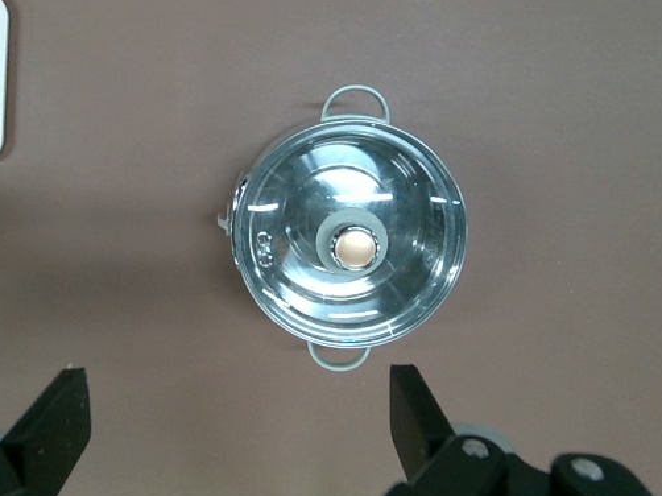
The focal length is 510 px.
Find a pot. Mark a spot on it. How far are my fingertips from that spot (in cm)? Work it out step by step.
Where the fingertips would meet: pixel (239, 375), depth ≈ 16.4 cm
Pot: pixel (344, 220), depth ≈ 49.6 cm
Forward = object depth − fingertip depth = 49.6 − 16.4 = 33.2 cm
Right of the fingertips ≈ 8.0 cm
Down from the fingertips ≈ -2.9 cm
Distance = √(forward² + right² + down²) = √(33.2² + 8.0² + (-2.9)²) = 34.3 cm
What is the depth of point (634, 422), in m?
0.683
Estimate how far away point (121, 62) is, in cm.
65.1
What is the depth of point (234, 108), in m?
0.653
